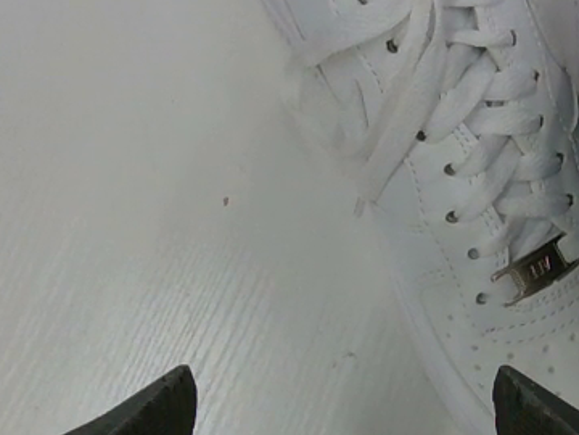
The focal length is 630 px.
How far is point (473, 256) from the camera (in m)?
0.19
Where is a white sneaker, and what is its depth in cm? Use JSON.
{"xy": [433, 84], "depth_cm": 16.6}
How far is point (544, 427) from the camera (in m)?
0.11
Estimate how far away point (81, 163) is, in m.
0.27
